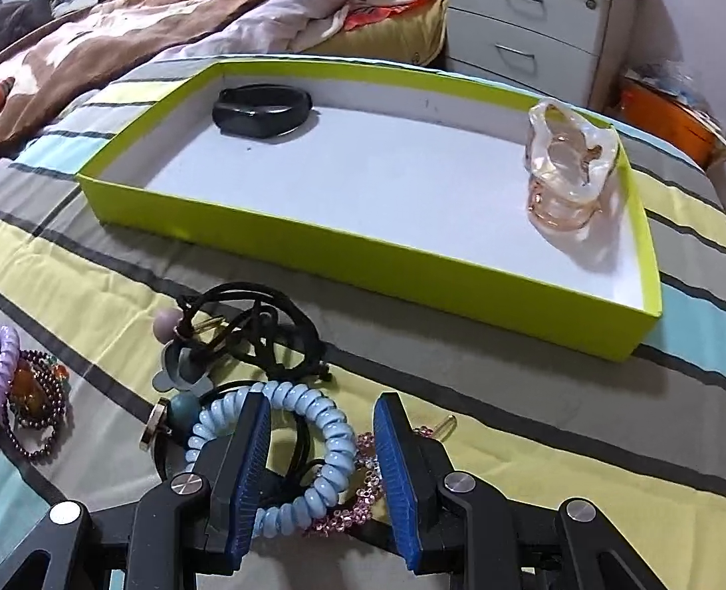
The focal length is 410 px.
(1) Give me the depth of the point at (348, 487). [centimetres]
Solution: 11.9 cm
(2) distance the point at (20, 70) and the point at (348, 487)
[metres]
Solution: 1.151 m
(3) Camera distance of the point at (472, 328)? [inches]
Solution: 6.1 in
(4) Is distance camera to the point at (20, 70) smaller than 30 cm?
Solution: no
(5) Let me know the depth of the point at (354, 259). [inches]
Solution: 5.9 in
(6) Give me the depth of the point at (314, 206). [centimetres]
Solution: 19.6 cm
